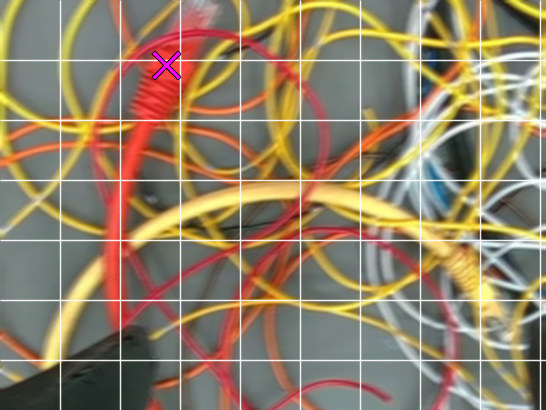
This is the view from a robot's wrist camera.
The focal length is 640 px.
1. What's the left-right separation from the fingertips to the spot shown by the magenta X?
left 5.4 centimeters
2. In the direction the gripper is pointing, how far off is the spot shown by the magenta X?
9.3 centimeters
